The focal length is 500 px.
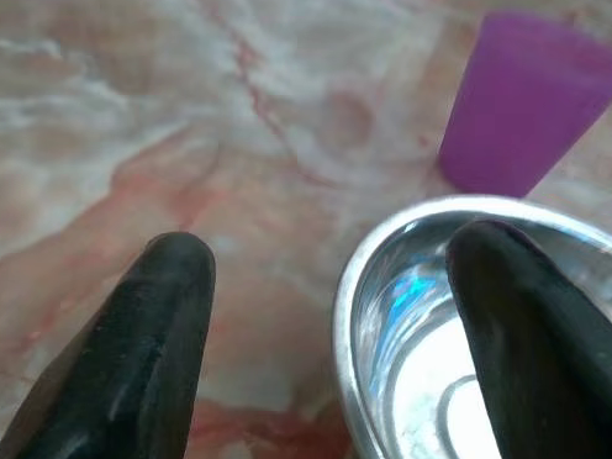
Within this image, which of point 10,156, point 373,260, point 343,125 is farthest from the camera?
point 343,125

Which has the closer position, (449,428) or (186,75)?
(449,428)

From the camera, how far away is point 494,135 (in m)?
0.249

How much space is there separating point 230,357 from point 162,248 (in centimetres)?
9.8

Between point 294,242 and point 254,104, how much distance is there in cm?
11.3

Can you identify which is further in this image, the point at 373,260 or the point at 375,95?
the point at 375,95

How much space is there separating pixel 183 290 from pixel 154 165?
0.590ft

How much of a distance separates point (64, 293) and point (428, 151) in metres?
0.213

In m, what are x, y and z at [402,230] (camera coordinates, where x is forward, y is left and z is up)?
(0.158, -0.030, 0.000)

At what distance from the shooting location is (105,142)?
0.821 ft

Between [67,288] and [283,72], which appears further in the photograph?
[283,72]

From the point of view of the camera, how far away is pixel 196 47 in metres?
0.338

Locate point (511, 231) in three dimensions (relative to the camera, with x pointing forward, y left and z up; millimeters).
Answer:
(93, -38, 0)

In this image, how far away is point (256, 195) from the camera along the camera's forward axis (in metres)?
0.243

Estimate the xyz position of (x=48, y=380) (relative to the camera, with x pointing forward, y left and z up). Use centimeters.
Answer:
(6.1, 3.1, -1.8)

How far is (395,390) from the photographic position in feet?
0.572

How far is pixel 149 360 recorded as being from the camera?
6.2cm

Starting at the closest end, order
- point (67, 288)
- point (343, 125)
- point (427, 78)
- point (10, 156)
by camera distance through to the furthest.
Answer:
point (67, 288) → point (10, 156) → point (343, 125) → point (427, 78)

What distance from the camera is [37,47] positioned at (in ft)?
0.982

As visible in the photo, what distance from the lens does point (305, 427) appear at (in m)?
0.165

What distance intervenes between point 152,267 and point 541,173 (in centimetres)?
23.4

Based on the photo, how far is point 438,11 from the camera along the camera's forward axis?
498 millimetres

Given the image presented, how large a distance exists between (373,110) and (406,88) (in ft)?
0.158
